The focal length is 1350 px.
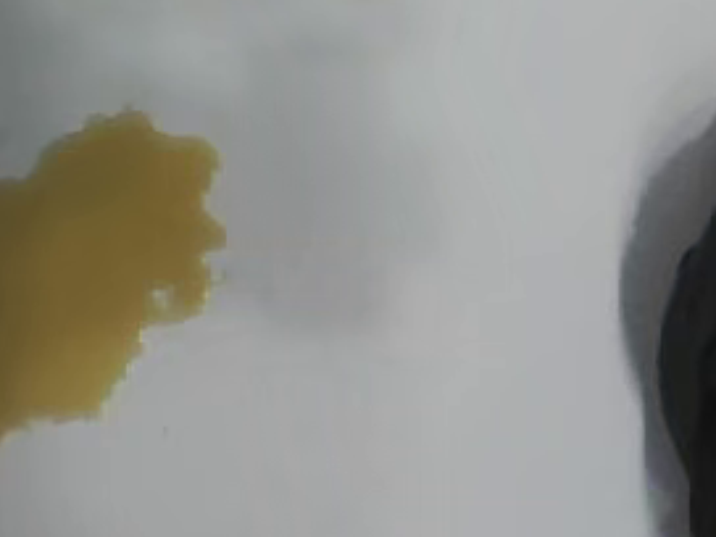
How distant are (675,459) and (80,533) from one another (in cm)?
12.8

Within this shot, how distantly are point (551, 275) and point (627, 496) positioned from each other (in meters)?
0.05

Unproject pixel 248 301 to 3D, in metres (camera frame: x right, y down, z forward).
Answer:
(-0.024, 0.007, 0.295)

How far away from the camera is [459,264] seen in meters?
0.28

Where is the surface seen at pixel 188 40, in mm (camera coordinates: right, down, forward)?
(-38, -51, 295)

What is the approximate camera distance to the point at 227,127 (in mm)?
294

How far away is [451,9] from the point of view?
279 mm

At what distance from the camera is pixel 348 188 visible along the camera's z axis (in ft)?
0.94

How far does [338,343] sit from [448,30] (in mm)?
70

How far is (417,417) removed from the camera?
0.29 meters

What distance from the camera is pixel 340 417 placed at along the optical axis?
0.956 feet

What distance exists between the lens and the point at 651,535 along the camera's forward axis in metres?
0.28

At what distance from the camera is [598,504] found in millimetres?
282

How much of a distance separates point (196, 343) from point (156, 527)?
4.1cm

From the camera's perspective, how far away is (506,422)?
285mm

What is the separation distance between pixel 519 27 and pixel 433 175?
0.04 metres

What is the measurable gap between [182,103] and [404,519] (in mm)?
101

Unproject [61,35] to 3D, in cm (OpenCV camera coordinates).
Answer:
(-6.7, -5.3, 30.1)
